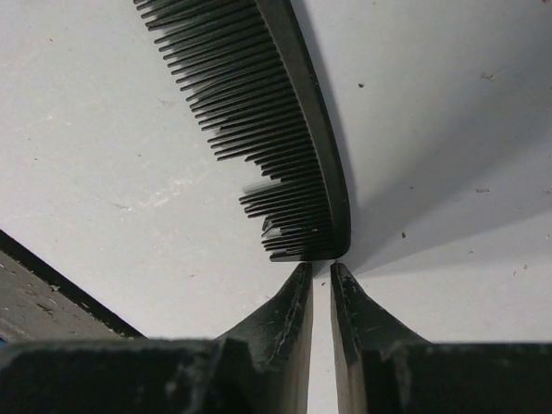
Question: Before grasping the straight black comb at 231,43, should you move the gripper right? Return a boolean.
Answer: False

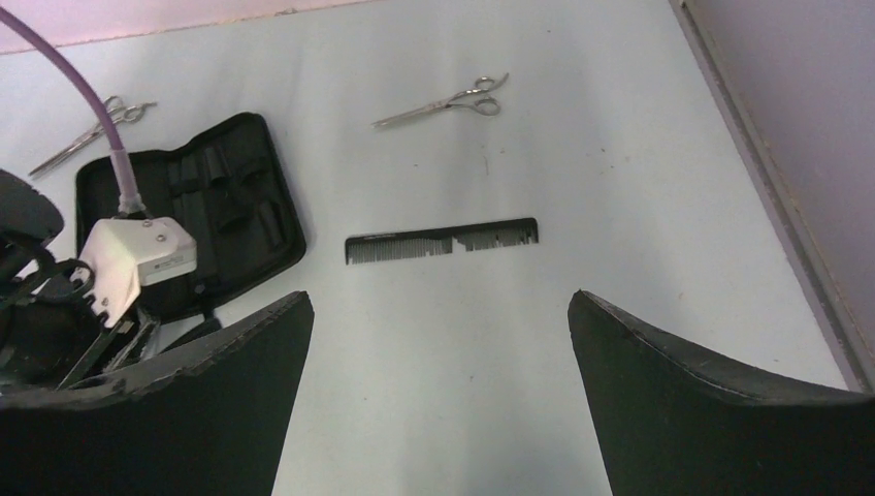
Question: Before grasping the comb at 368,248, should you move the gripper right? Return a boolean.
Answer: False

